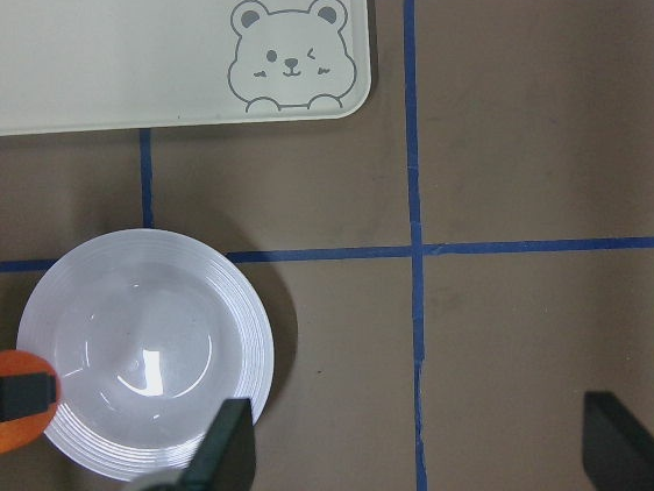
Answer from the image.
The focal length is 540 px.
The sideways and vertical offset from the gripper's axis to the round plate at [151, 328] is 21.6 cm left and 8.5 cm down.
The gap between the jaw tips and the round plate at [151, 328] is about 39.9 cm.
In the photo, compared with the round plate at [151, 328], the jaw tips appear lower.
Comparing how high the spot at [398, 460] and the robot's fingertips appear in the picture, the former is lower.
